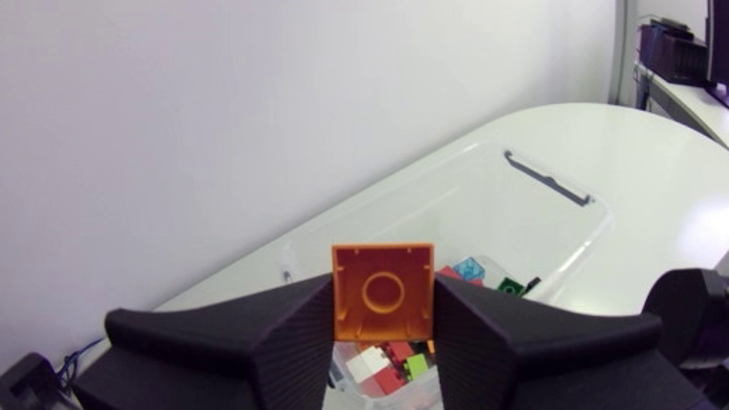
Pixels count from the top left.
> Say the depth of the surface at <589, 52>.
0.910m, roughly.
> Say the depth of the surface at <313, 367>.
0.074m, roughly.
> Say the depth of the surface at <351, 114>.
0.559m, roughly.
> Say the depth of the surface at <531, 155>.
0.602m, roughly.
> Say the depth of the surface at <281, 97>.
0.477m, roughly.
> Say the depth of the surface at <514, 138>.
0.665m, roughly.
